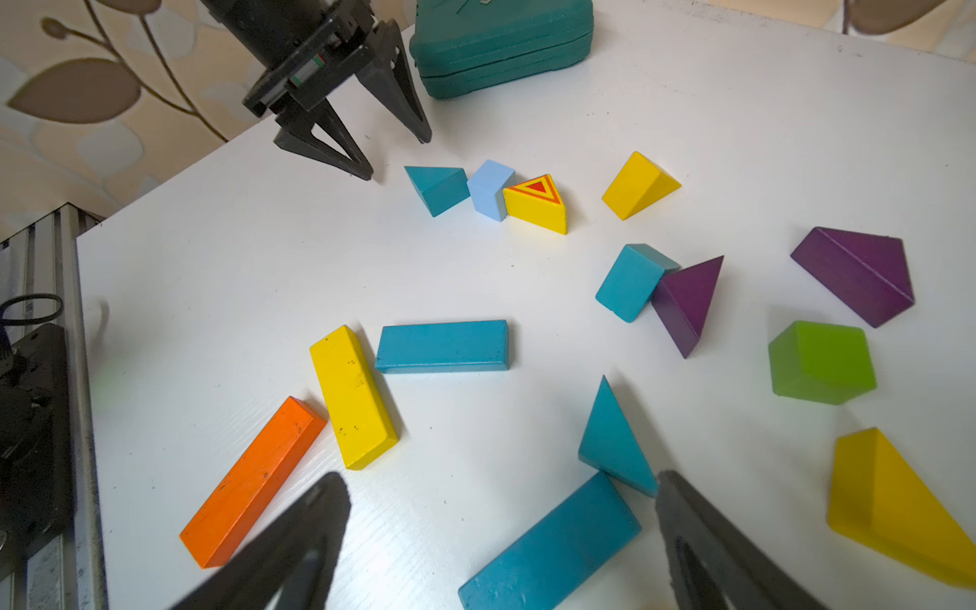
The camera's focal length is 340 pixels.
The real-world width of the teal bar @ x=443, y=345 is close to 1.2 inches.
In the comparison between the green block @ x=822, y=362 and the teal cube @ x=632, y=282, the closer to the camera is the green block.
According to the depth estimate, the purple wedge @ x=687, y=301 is 7.8 inches from the camera.
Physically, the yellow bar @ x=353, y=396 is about 3.6 inches in length.
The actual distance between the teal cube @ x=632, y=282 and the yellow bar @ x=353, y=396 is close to 7.7 inches.
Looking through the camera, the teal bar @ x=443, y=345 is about 9.1 inches away.
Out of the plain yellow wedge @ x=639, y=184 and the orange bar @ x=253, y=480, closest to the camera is the orange bar.
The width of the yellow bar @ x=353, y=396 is 1.4 inches.
